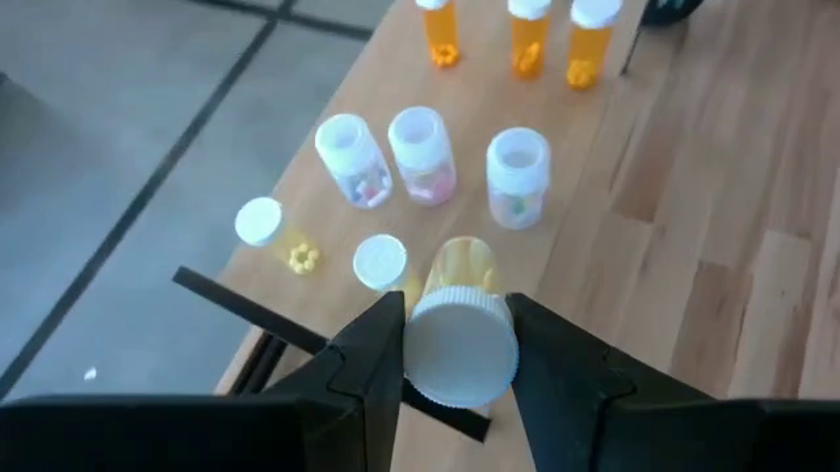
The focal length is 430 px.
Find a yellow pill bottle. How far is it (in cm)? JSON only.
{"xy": [267, 231], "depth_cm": 22.3}
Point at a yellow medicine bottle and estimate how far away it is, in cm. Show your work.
Position in the image: (526, 37)
Edge pixels: (512, 39), (545, 39)
Size in pixels = 545 - 512 = 33 px
Real size ≈ 2.1 cm
Distance = focal length · real size / size in pixels = 430 · 2.1 / 33 = 27.4 cm
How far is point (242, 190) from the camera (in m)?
1.475
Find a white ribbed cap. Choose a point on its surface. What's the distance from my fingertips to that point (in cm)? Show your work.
Where the fingertips would meet: pixel (462, 314), depth ≈ 11.0 cm
White ribbed cap: pixel (460, 340), depth ≈ 9.0 cm
Forward = object depth - fingertip depth = 9.0 - 11.0 = -2.0 cm
Right of the fingertips ≈ -0.2 cm
Down from the fingertips ≈ 0.2 cm
Straight-line distance = √(forward² + right² + down²) = √((-2.0)² + (-0.2)² + 0.2²) = 2.0 cm
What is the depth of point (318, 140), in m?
0.238
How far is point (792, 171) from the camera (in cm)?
39.4
